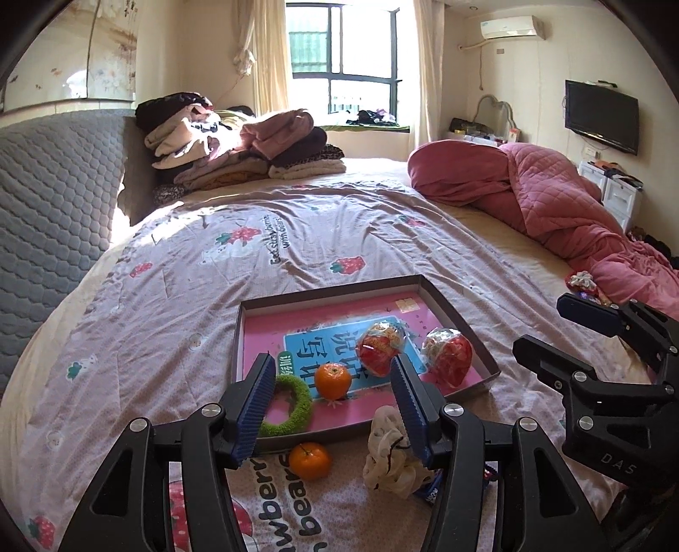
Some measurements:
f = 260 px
Q1. What distance separates the tray @ (x=440, y=316) from the camera? No need to be exact.
A1. About 0.4 m.

Q2. Which of pixel (x=357, y=145) or pixel (x=480, y=212) is the shorter distance from the camera?
A2. Pixel (x=480, y=212).

Q3. Which sits closer to the camera, pixel (x=319, y=455) or pixel (x=498, y=133), in this frame?
A3. Pixel (x=319, y=455).

